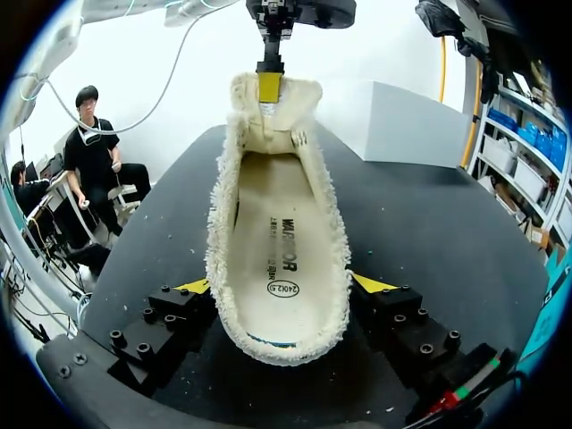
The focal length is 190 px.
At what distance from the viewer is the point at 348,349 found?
88mm

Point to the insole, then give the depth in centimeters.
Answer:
(278, 242), 12.2 centimeters

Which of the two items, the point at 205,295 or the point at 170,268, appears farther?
the point at 170,268

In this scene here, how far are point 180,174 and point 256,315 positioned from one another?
275mm

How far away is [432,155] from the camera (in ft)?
0.98

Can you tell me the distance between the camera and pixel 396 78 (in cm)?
100.9

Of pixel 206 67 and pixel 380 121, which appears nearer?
pixel 380 121

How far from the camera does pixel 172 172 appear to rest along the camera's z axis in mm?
284

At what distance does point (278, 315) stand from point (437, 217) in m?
0.22

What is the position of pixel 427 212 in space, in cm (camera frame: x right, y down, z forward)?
(17.7, 0.0, 19.1)

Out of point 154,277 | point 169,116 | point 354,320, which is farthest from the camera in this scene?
point 169,116

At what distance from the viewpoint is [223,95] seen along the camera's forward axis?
3.902 feet

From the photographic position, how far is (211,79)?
109.3 cm

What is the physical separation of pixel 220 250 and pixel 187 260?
75mm

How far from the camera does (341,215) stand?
0.19m

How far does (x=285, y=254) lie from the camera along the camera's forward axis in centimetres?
11.7

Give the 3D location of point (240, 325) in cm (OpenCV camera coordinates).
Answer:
(-2.2, 5.3, 7.6)

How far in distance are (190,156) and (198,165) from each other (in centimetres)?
6.7
